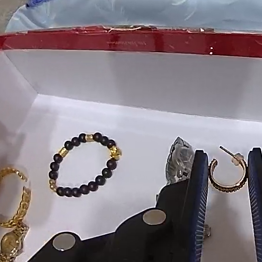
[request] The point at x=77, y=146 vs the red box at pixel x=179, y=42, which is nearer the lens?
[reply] the red box at pixel x=179, y=42
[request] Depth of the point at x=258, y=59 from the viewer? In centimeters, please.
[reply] 15.2 cm
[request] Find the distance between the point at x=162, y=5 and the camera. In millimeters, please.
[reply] 258 mm
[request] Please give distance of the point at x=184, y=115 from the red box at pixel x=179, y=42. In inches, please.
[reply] 3.1 in
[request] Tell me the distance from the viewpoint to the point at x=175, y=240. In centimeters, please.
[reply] 7.8 cm
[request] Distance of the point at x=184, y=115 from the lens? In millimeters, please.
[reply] 234 mm
